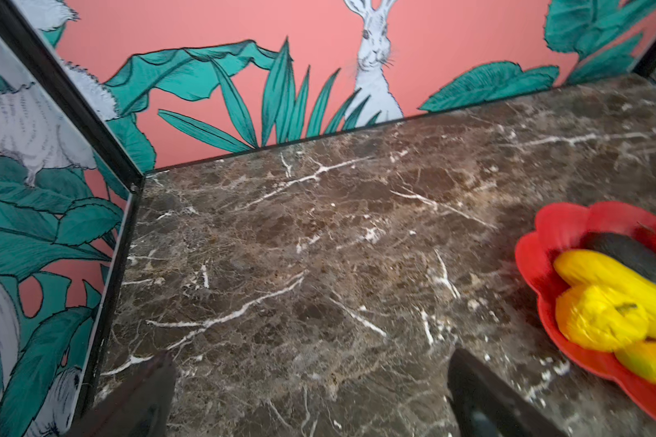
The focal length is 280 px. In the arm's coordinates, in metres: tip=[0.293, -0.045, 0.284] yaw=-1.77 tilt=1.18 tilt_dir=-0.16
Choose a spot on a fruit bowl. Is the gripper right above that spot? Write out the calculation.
Fruit bowl: pixel (533, 254)
Going straight down, the gripper lands at: (331, 432)
Gap right in the image: about 0.274 m
Gap up in the image: about 0.167 m
Image right, in the arm's axes = (cos(yaw), sin(yaw)) = (cos(-1.77), sin(-1.77)) = (-0.198, -0.980)
Image up, in the arm's axes = (-sin(yaw), cos(yaw)) = (0.980, -0.198)
Move = gap right * image right + gap up * image up = 0.274 * (-0.198, -0.980) + 0.167 * (0.980, -0.198) = (0.109, -0.302) m
Target = tip + move = (0.293, -0.045) + (0.109, -0.302) = (0.402, -0.347) m
Distance to move = sqrt(0.109^2 + (-0.302)^2) = 0.321 m
Lined up (within 0.02 m)? 0.321 >= 0.02, so no
